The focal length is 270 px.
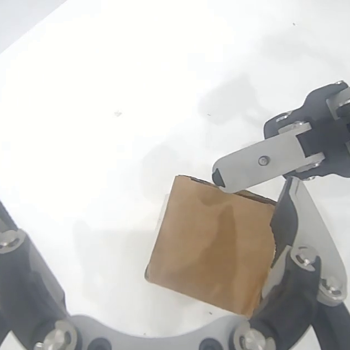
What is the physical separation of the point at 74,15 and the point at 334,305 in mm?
413

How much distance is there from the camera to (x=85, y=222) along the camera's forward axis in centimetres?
28.0

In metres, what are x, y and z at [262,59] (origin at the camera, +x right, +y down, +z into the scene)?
(0.108, -0.142, 0.326)

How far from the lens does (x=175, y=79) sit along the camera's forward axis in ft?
1.051

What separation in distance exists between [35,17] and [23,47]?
3.747ft

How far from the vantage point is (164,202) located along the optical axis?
284mm

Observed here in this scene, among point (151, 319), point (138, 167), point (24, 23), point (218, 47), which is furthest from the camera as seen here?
point (24, 23)

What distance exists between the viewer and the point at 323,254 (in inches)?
3.55

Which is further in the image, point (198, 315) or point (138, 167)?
point (138, 167)

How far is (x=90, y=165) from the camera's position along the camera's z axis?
295mm

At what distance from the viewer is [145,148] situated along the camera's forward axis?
0.982 ft

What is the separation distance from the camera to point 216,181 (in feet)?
0.476

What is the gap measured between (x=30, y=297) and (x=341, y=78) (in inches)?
14.87

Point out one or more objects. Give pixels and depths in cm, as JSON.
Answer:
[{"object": "carton", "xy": [211, 252], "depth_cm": 19.2}]

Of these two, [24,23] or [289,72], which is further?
[24,23]

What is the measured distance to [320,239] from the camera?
3.76 inches

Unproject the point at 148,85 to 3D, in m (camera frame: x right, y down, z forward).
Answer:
(-0.032, -0.109, 0.319)

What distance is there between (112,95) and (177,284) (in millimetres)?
230
